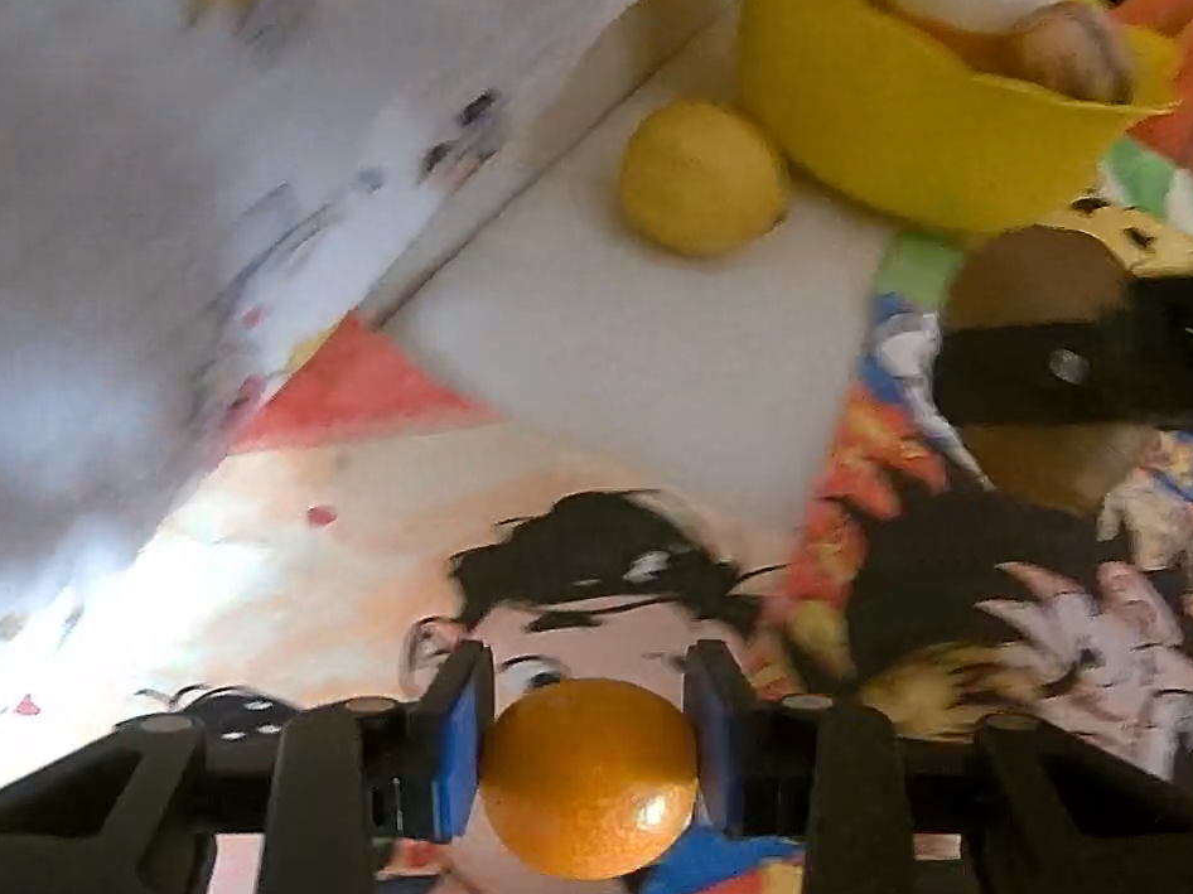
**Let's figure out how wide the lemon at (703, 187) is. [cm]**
6.1 cm

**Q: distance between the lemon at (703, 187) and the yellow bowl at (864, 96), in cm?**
7.6 cm

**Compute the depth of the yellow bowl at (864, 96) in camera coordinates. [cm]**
32.4 cm

